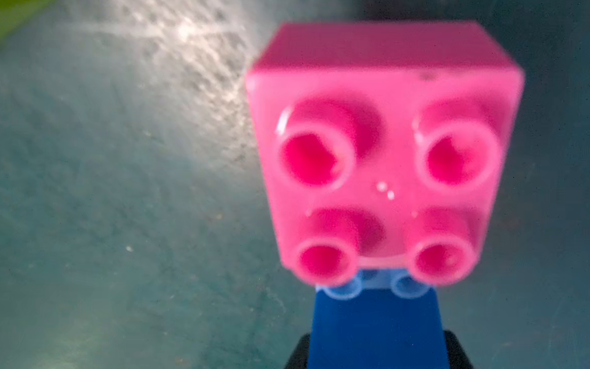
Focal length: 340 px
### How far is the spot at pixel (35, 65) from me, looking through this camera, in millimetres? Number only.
90

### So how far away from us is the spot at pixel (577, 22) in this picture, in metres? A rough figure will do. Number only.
0.06

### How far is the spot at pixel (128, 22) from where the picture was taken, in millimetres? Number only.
81

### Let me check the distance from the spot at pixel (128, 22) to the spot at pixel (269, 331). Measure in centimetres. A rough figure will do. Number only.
11

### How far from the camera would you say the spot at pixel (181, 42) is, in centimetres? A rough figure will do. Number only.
8

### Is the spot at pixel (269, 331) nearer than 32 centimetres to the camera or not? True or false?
True.

